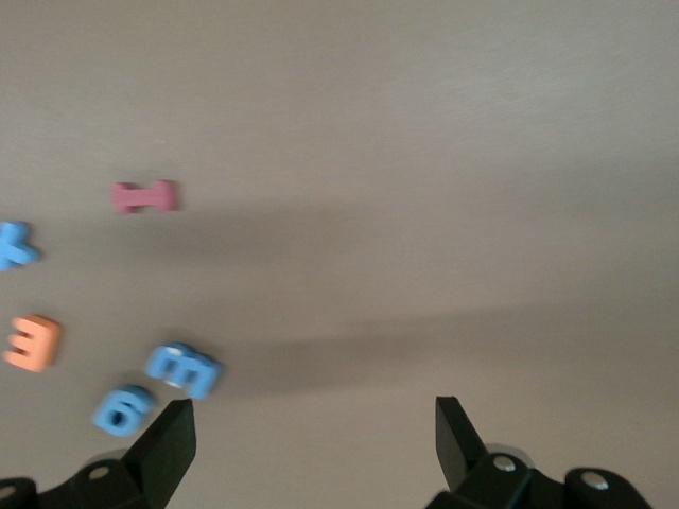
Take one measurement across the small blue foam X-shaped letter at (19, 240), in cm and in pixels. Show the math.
Real size ≈ 2.3 cm
Edge pixels: (19, 222), (19, 263)
Size in pixels = 263 - 222 = 41 px
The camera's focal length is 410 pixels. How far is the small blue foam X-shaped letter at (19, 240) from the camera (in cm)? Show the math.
Depth = focal length * real size / size in pixels = 410 * 2.3 / 41 = 23.0 cm
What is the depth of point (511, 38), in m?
0.208
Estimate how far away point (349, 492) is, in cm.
26.7
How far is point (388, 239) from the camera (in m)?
0.231
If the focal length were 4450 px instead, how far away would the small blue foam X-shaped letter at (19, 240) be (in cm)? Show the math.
Depth = focal length * real size / size in pixels = 4450 * 2.3 / 41 = 249.6 cm
